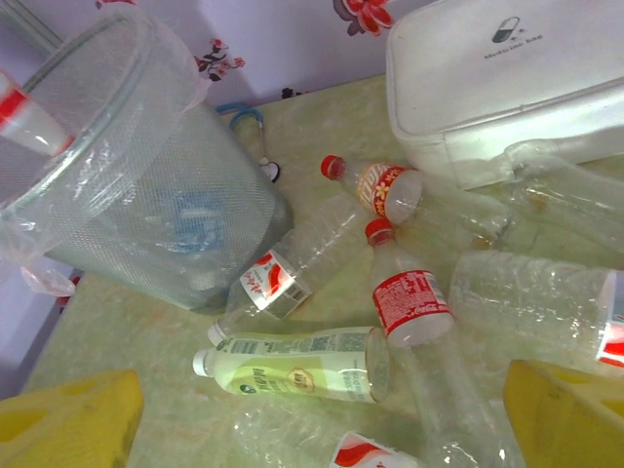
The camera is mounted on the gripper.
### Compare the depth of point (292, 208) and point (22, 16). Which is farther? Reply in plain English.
Point (22, 16), it's more distant.

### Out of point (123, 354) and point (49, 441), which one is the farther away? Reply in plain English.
Point (123, 354) is farther.

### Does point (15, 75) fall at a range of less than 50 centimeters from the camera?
No.

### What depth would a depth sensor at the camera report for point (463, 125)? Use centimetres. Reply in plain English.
35.9 centimeters from the camera.

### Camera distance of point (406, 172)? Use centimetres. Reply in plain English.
It's 40.7 centimeters away.

